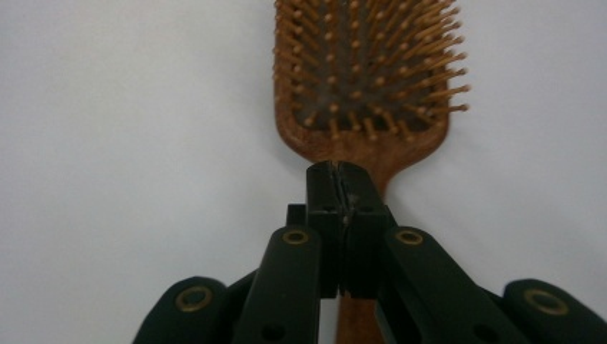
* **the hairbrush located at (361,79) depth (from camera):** 118 millimeters.
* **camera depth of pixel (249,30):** 162 millimeters.
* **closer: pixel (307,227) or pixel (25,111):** Pixel (307,227).
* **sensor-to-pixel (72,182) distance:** 144 millimeters.
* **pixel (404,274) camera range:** 62 millimeters.
